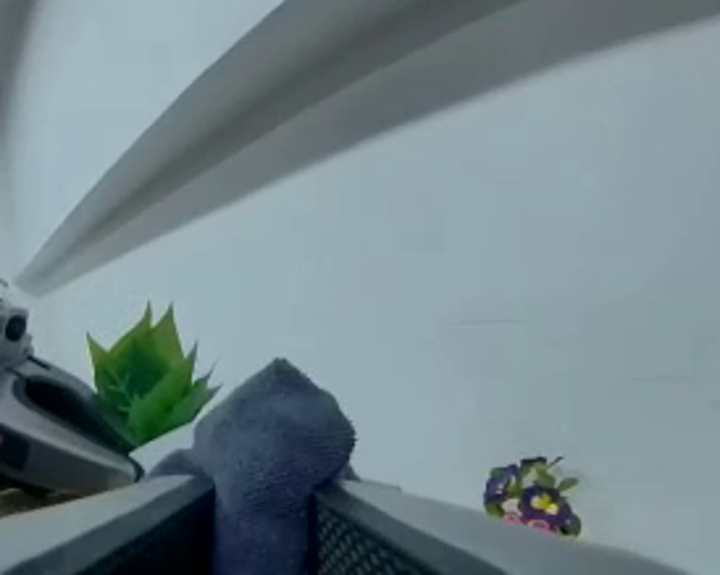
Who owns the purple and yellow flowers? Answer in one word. Unknown
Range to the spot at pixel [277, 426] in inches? 3.8 inches
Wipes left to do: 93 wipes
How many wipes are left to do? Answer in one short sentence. There are 93 wipes left to do.
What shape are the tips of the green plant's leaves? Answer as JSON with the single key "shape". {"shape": "pointed"}
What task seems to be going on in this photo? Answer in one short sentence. The gripper seems to be holding a cloth, perhaps to move it or wipe with it.
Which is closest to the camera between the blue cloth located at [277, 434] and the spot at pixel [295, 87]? the blue cloth located at [277, 434]
